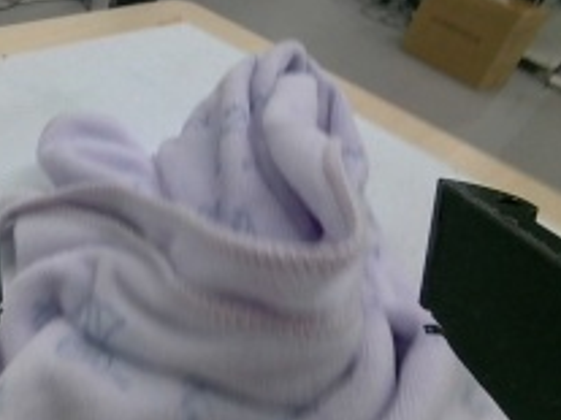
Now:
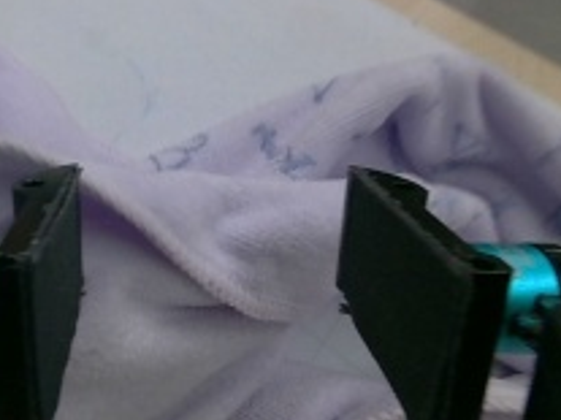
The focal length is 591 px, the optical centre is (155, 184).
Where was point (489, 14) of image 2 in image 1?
[520, 156]
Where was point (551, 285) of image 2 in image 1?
on the gripper
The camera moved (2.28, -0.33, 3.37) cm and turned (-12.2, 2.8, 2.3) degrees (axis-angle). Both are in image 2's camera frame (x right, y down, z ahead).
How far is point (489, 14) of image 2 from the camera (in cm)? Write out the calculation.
In image 1: (520, 156)
Lens distortion: small
With the camera's turn undone = (520, 156) rotated by (12.2, -2.8, -2.3) degrees = (489, 15)
Disparity in y = 15 − 14 = 1 px, too small to triangulate
Depth by eye ≈ 202.6 cm
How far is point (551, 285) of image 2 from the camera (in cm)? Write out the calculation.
In image 1: it moves with the camera, so can't triangulate
Depth by eye ≈ 7.5 cm
